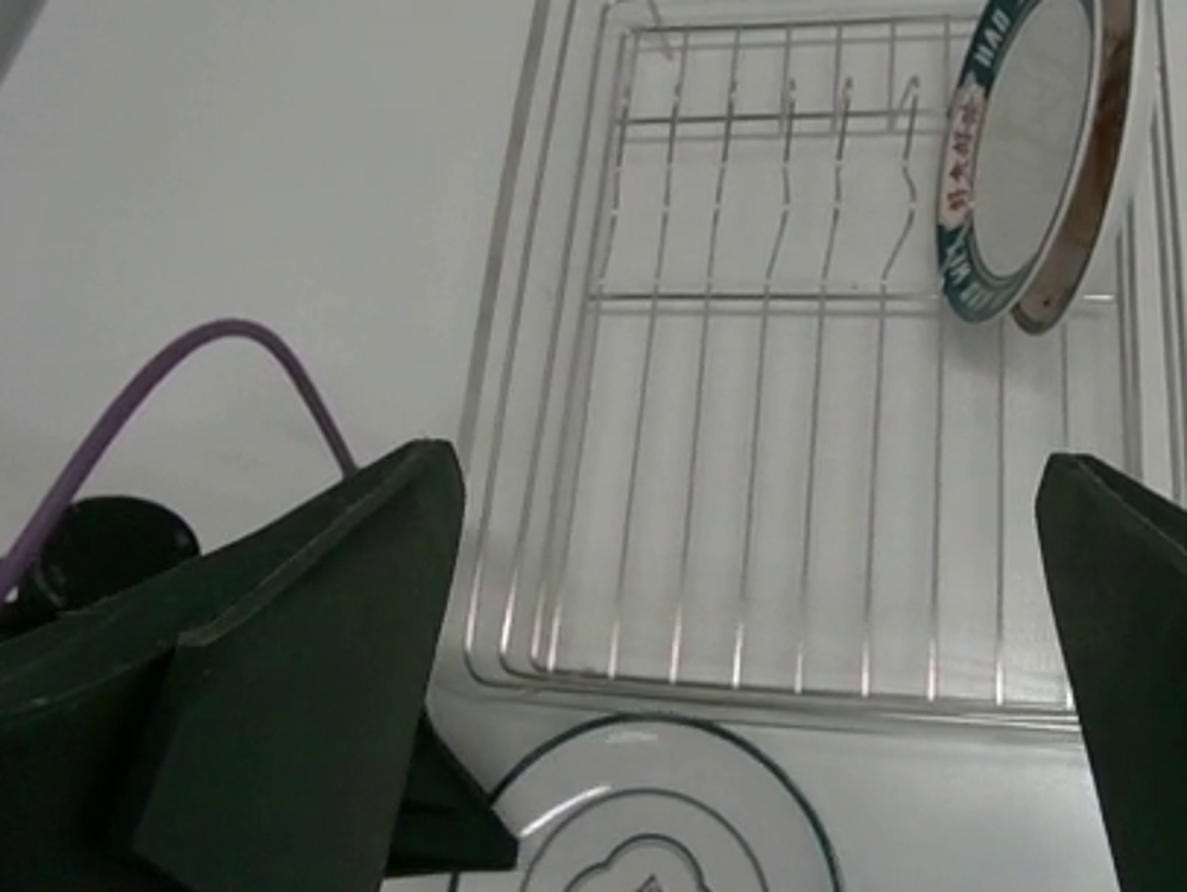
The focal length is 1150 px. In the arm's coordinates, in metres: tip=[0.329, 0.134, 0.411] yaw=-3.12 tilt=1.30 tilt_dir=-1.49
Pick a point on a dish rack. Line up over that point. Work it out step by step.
Dish rack: at (755, 463)
Where the gripper would land: (940, 737)
Offset right in the picture ≈ -0.083 m
Offset up in the picture ≈ 0.135 m
Picture right, in the arm's axes = (cos(yaw), sin(yaw)) = (cos(-3.12), sin(-3.12)) = (-1.000, -0.022)
Picture up, in the arm's axes = (-sin(yaw), cos(yaw)) = (0.022, -1.000)
Move = offset right × picture right + offset up × picture up = -0.083 × (-1.000, -0.022) + 0.135 × (0.022, -1.000) = (0.086, -0.133) m
Goal = tip + move = (0.329, 0.134) + (0.086, -0.133) = (0.415, 0.001) m
Distance to move = √(0.086² + (-0.133)²) = 0.158 m
Already lined up (within 0.02 m)? 0.158 ≥ 0.02, so no
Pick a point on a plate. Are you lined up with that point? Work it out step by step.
Plate: at (1021, 106)
Where the gripper would land: (940, 737)
Offset right in the picture ≈ 0.065 m
Offset up in the picture ≈ 0.274 m
Picture right, in the arm's axes = (cos(yaw), sin(yaw)) = (cos(-3.12), sin(-3.12)) = (-1.000, -0.022)
Picture up, in the arm's axes = (-sin(yaw), cos(yaw)) = (0.022, -1.000)
Move = offset right × picture right + offset up × picture up = 0.065 × (-1.000, -0.022) + 0.274 × (0.022, -1.000) = (-0.059, -0.275) m
Goal = tip + move = (0.329, 0.134) + (-0.059, -0.275) = (0.270, -0.141) m
Distance to move = √((-0.059)² + (-0.275)²) = 0.281 m
Lined up (within 0.02 m)? 0.281 ≥ 0.02, so no
